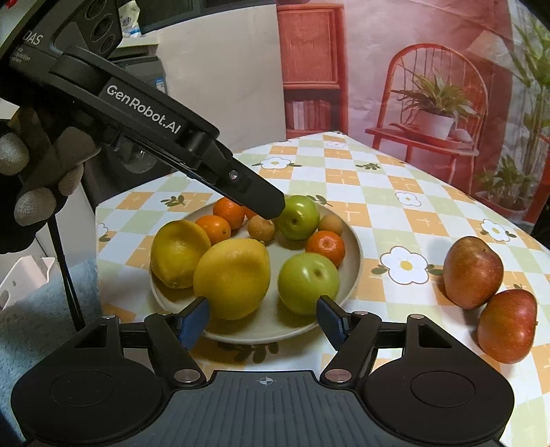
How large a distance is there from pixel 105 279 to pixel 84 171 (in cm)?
77.2

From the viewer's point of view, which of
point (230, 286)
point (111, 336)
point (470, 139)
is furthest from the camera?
point (470, 139)

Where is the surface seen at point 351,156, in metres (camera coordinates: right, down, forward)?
(0.174, -0.167, 0.468)

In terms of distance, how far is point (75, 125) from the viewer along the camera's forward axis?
10.1 centimetres

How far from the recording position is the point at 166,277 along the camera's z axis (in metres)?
0.20

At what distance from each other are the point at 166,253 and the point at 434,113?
2.943 ft

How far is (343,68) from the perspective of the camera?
64.2cm

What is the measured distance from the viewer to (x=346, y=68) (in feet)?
2.10

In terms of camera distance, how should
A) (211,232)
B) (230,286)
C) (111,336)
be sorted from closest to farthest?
(111,336)
(230,286)
(211,232)

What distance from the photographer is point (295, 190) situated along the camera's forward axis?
0.37 m

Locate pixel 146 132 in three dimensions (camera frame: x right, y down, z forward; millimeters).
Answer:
(-45, -42, 86)

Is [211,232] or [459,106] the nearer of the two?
[211,232]

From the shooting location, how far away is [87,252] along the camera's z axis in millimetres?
846

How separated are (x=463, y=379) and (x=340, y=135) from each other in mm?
646

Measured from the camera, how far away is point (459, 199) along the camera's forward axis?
0.34m

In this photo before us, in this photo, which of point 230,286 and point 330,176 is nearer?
point 230,286

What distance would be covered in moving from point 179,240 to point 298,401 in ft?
0.56

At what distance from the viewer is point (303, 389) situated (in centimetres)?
5.4

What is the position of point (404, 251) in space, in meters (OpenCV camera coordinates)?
(0.155, 0.012, 0.254)

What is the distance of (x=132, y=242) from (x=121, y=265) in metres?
0.04

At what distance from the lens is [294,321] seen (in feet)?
0.64

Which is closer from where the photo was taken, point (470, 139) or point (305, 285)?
point (305, 285)

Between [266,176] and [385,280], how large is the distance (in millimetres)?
260
